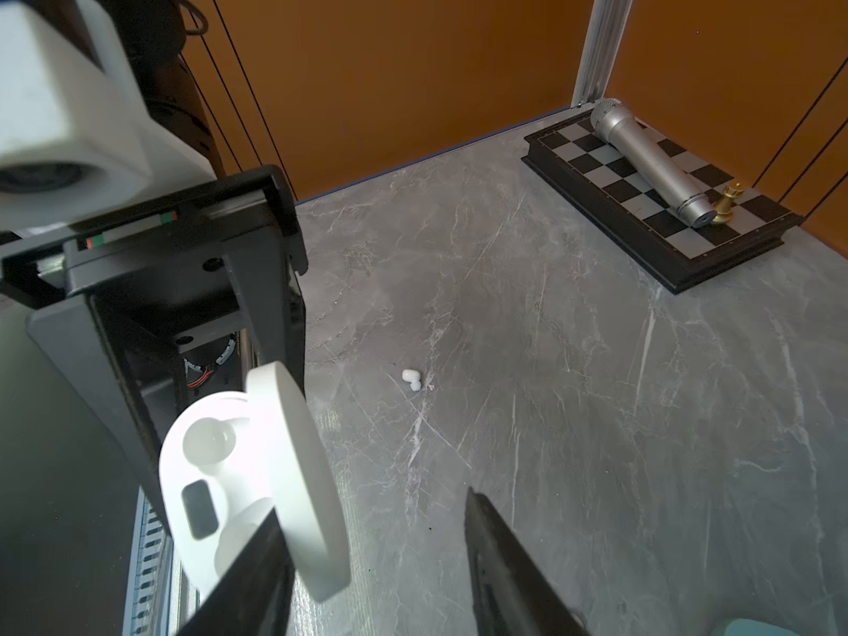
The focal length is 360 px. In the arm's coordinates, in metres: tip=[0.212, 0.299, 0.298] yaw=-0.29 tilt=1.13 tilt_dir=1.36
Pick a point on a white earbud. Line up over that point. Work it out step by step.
White earbud: pixel (412, 377)
Spot straight below the gripper: (434, 580)
Offset right in the picture ≈ -0.010 m
Offset up in the picture ≈ 0.178 m
Picture right, in the arm's axes = (cos(yaw), sin(yaw)) = (cos(-0.29), sin(-0.29)) = (0.958, -0.286)
Picture up, in the arm's axes = (-sin(yaw), cos(yaw)) = (0.286, 0.958)
Move = offset right × picture right + offset up × picture up = -0.010 × (0.958, -0.286) + 0.178 × (0.286, 0.958) = (0.041, 0.173) m
Target = tip + move = (0.212, 0.299) + (0.041, 0.173) = (0.253, 0.472) m
Distance to move = √(0.041² + 0.173²) = 0.178 m
Already lined up (within 0.02 m)? 0.178 ≥ 0.02, so no
